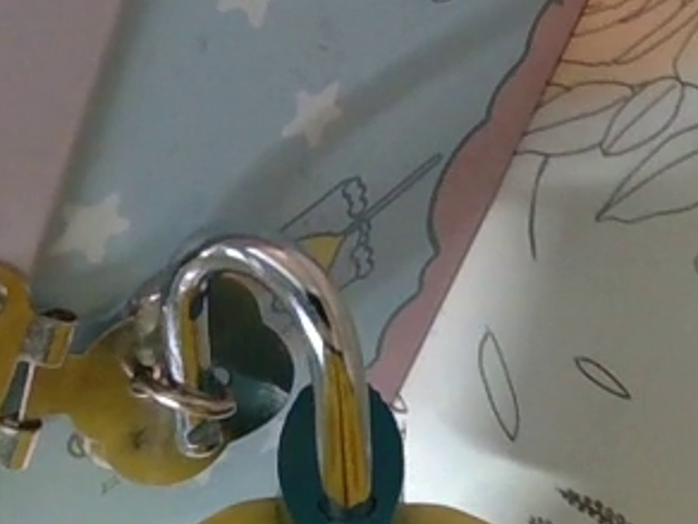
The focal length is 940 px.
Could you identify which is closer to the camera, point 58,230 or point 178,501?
point 58,230

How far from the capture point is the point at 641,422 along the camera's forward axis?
0.103 metres

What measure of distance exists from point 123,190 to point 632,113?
0.059 m

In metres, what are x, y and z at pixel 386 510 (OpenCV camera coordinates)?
(0.003, 0.020, 0.077)

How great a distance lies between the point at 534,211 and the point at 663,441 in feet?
0.098

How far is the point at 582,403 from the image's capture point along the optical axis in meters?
0.108

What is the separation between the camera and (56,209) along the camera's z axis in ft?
0.231

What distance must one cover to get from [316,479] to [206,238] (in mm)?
23

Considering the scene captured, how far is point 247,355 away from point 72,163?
2.8cm

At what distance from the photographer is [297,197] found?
0.087 meters

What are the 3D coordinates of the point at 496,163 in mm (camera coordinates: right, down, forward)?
(18, -12, 112)

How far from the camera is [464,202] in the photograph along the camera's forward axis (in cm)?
11.2

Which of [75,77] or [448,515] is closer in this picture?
[75,77]

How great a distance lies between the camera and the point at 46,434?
8.3 centimetres

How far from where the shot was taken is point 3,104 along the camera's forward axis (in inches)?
2.57

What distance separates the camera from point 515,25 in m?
0.101

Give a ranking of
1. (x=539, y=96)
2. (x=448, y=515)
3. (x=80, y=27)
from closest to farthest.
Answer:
(x=80, y=27) → (x=448, y=515) → (x=539, y=96)
